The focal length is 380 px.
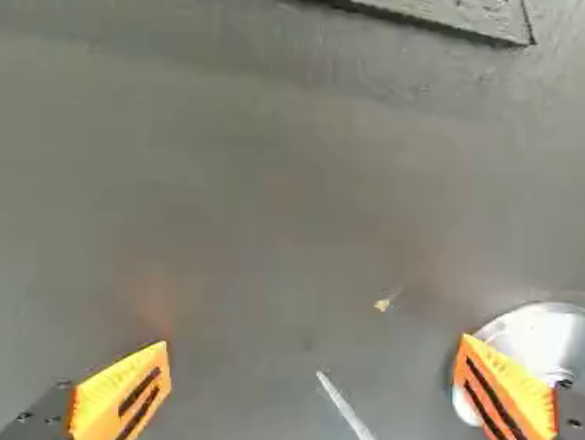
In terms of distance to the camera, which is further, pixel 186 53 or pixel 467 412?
pixel 467 412

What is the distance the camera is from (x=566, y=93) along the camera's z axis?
15.0 centimetres

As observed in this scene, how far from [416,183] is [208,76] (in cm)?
8.9

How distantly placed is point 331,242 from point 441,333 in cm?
7.9

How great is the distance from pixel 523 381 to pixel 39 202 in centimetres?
19.9

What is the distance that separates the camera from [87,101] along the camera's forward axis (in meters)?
0.141

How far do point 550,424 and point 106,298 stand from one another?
0.586ft

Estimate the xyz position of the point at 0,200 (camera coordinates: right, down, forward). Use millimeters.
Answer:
(-112, -7, 151)

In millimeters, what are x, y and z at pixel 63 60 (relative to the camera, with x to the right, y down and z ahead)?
(-76, -53, 136)

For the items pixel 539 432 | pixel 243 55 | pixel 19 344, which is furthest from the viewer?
pixel 19 344

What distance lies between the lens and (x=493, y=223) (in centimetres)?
16.7

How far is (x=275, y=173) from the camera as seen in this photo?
6.07 inches

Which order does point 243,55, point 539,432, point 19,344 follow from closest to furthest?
point 539,432, point 243,55, point 19,344

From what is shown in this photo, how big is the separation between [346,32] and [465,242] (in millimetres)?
100

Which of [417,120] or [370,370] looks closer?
[417,120]

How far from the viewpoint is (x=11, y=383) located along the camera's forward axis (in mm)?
183

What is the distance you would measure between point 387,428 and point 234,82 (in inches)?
7.75

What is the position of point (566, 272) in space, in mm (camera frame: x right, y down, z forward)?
(133, 26, 179)

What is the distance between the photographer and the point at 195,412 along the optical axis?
0.196 meters

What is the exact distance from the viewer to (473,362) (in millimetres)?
157

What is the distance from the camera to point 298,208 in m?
0.160

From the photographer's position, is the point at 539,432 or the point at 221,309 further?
the point at 221,309

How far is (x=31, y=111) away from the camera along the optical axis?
0.463ft
